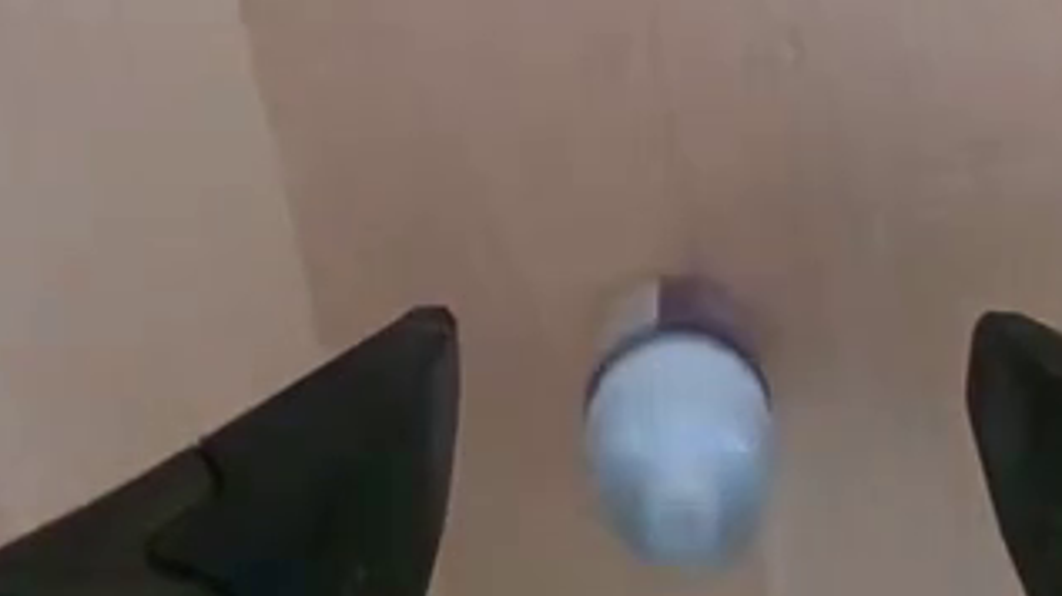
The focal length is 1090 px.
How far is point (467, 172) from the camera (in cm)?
12.6
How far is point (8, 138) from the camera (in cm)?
12.9
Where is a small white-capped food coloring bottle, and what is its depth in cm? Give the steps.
Location: (675, 430)
Opposite edges: (584, 420), (772, 420)
Span in the image = 772 − 584 = 188 px
True span ≈ 1.6 cm
Distance = focal length × true span / span in the image = 1090 × 1.6 / 188 = 9.3 cm
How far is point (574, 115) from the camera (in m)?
0.12
